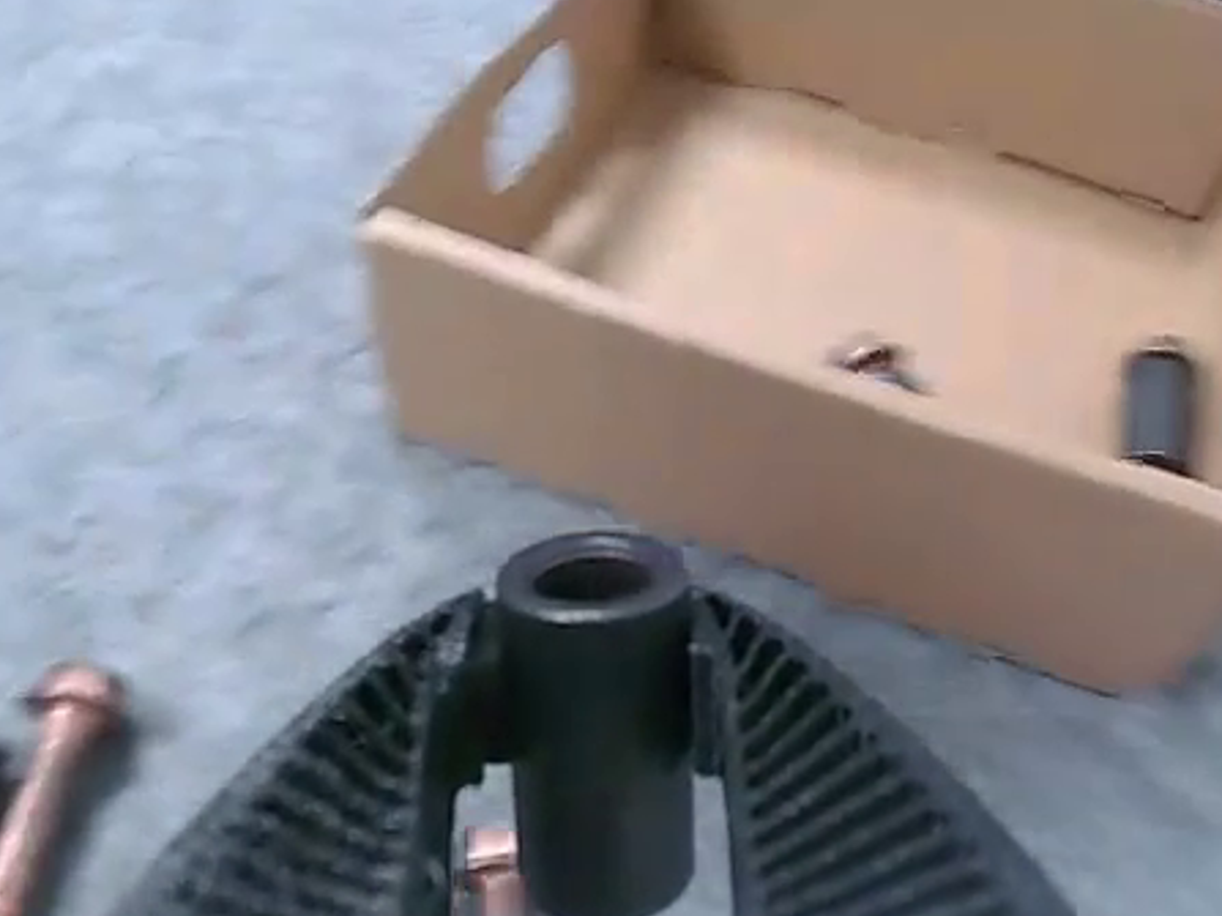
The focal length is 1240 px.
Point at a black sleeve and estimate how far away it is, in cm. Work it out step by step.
Location: (597, 725)
Opposite edges: (501, 728), (693, 728)
Size in pixels = 693 - 501 = 192 px
Actual size ~ 2.0 cm
Depth = focal length * actual size / size in pixels = 1240 * 2.0 / 192 = 12.9 cm
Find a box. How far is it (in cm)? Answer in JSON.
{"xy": [712, 438], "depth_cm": 25.3}
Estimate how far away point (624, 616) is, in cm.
12.0
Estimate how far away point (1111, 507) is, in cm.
22.1
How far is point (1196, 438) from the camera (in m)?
0.289
